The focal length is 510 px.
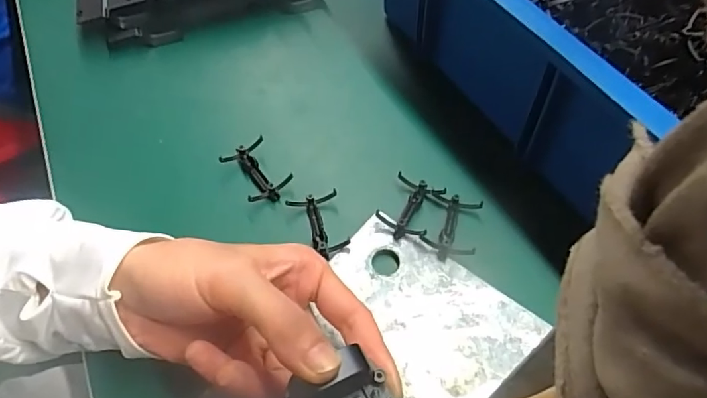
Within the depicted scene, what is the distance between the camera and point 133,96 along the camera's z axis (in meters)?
0.429

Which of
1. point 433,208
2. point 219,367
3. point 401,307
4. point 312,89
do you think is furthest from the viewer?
point 312,89

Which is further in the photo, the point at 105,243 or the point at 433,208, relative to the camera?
the point at 433,208

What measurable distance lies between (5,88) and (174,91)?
435 mm

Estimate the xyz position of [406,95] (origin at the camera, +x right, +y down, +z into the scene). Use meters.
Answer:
(0.044, -0.085, 0.420)

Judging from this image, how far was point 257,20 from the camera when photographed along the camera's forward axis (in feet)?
1.528

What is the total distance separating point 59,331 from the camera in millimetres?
265

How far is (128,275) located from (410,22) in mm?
301

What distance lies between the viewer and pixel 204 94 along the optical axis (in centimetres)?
42.7

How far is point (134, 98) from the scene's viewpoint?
42.8cm

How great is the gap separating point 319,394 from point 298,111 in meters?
0.244

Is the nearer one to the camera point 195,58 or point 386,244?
point 386,244

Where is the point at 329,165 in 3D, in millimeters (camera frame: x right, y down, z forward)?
(-17, -25, 375)

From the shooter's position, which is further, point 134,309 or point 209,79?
point 209,79

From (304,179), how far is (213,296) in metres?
0.164

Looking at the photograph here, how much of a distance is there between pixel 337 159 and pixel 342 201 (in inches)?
1.46

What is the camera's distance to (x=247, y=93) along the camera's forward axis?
0.423m

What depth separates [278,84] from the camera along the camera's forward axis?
429 millimetres

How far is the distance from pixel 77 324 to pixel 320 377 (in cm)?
13.6

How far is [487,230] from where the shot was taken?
347 millimetres

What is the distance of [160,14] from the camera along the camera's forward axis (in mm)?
449

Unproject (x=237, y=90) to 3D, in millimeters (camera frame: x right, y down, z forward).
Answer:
(-96, -90, 425)

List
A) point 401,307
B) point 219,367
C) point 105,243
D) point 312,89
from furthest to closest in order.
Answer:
1. point 312,89
2. point 401,307
3. point 105,243
4. point 219,367
